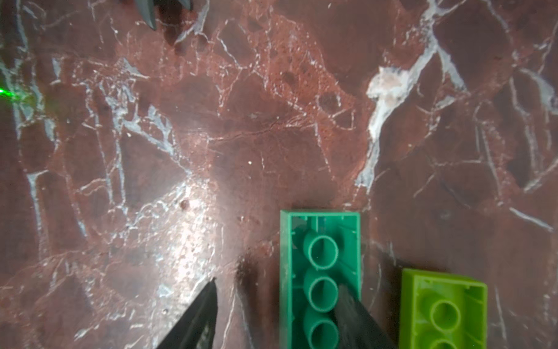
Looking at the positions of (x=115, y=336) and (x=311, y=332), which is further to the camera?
(x=115, y=336)

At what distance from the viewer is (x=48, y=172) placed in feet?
0.391

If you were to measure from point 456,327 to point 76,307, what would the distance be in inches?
7.68

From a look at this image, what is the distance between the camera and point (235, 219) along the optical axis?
11.4cm

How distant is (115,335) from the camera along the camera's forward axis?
0.111 m

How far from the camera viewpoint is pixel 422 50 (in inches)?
4.65

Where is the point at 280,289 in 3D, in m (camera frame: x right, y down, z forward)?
(0.001, 0.055, 0.105)

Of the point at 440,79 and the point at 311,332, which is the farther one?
the point at 440,79

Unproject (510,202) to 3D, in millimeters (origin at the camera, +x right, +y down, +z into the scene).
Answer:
(120, 14, 111)

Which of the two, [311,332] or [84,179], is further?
[84,179]

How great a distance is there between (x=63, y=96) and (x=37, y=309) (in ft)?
0.383

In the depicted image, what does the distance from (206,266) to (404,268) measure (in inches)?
4.05

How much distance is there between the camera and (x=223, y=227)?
0.114 metres

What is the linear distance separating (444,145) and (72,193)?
0.697 ft

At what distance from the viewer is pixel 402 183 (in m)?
0.113

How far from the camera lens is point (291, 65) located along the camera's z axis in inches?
4.71

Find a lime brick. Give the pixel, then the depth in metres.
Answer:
[443, 315], 0.099 metres

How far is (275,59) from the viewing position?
12.0cm

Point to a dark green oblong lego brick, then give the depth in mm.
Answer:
(318,279), 87 mm
